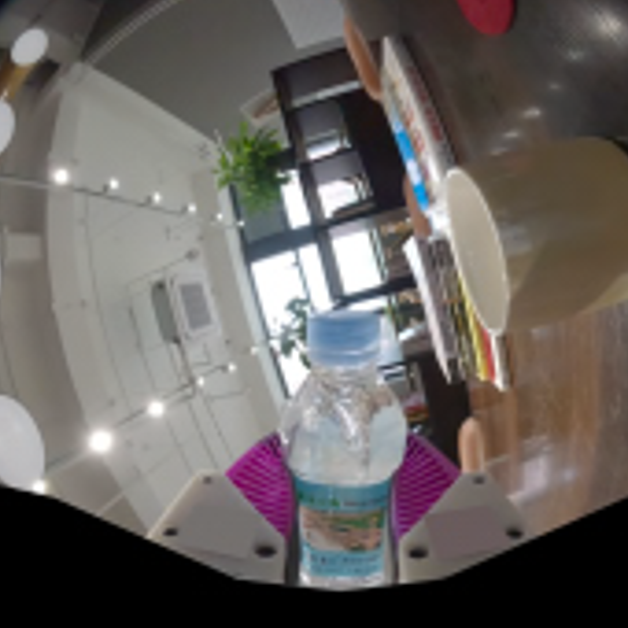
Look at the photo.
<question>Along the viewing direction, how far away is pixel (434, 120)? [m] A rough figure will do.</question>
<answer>Roughly 0.36 m.</answer>
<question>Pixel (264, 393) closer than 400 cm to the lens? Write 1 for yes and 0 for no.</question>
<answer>0</answer>
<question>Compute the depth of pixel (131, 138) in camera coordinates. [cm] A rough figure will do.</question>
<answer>Maybe 388 cm.</answer>
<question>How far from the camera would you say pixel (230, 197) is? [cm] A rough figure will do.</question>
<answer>Its depth is about 648 cm.</answer>
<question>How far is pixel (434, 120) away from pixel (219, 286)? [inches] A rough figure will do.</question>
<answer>approx 248 in</answer>
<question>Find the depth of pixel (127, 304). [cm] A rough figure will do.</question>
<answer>Somewhere near 394 cm.</answer>
